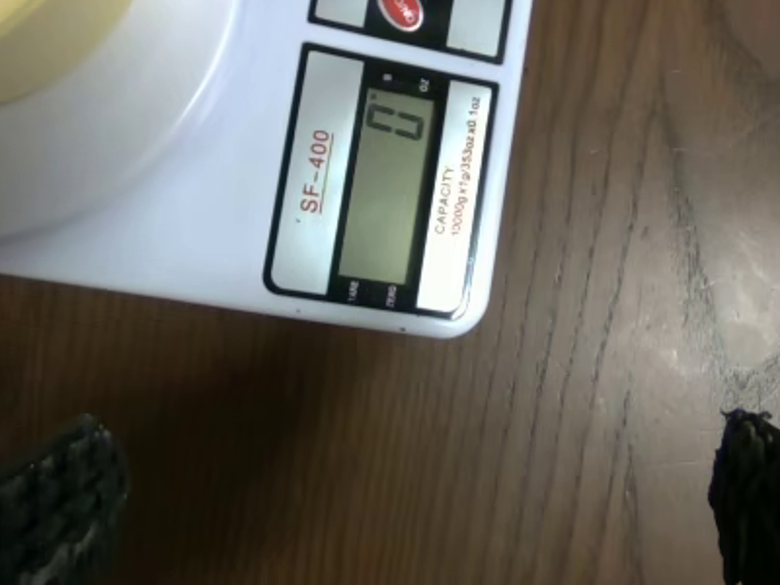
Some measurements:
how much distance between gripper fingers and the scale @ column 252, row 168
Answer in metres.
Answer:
approximately 0.099 metres
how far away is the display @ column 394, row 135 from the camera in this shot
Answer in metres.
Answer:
approximately 0.175 metres
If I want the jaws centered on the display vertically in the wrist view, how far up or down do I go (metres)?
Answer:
0.020 metres up
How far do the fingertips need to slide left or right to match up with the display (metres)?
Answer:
0.007 metres left
